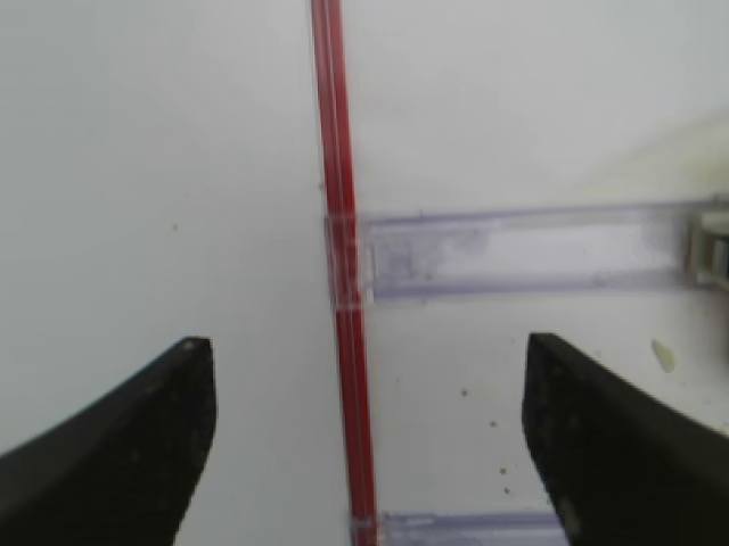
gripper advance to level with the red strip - 96 millimetres
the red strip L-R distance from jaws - left 5 millimetres
